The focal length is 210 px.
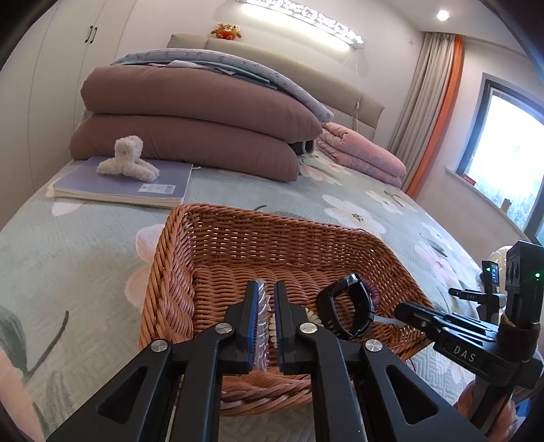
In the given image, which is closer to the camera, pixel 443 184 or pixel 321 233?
pixel 321 233

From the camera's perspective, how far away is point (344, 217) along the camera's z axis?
0.484 metres

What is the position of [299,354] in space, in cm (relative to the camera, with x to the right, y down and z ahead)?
(1.1, 4.4, 6.6)

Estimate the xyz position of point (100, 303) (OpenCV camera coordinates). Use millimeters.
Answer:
(-159, 68, 144)

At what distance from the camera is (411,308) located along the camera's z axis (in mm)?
156

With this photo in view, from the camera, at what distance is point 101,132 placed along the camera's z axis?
316 millimetres

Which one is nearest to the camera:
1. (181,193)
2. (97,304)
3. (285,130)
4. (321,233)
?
(97,304)

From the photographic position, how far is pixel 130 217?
9.92 inches

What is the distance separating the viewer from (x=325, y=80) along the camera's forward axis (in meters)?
1.294

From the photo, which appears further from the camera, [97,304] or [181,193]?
[181,193]

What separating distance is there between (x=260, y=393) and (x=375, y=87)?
7.627ft

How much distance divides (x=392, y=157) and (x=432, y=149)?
81.2cm

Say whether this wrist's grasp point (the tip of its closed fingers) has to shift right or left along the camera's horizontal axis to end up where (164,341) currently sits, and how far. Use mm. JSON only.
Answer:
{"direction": "left", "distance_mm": 39}

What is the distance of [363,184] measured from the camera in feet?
2.983

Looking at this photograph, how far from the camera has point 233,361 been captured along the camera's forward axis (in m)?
0.063

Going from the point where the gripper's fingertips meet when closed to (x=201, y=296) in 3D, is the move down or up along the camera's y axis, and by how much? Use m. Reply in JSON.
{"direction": "down", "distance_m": 0.025}

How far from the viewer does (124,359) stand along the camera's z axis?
0.116 meters

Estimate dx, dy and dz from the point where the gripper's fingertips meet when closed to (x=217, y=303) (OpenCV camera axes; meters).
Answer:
(-0.046, 0.031, 0.053)

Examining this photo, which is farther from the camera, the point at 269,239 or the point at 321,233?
the point at 321,233

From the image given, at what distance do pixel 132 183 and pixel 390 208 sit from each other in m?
0.863

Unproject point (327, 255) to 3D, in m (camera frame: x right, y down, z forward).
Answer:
(0.080, 0.031, 0.274)

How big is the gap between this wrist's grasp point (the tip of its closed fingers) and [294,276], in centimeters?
12.1

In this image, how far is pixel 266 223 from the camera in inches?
9.29

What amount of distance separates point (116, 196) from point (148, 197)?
0.187 feet

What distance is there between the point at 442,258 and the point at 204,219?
2.423ft

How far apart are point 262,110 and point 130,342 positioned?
0.495 metres

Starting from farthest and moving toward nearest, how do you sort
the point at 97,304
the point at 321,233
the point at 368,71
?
the point at 368,71 > the point at 321,233 > the point at 97,304
